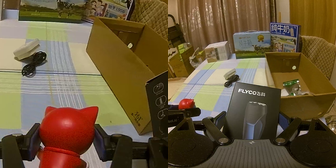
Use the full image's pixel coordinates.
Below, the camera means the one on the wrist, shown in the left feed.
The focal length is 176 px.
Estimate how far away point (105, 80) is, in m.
0.480
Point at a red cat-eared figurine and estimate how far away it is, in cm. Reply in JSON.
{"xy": [68, 131], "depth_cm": 12.2}
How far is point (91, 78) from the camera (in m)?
0.473
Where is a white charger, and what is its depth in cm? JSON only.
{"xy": [27, 49], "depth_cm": 43.3}
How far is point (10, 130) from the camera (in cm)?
30.6
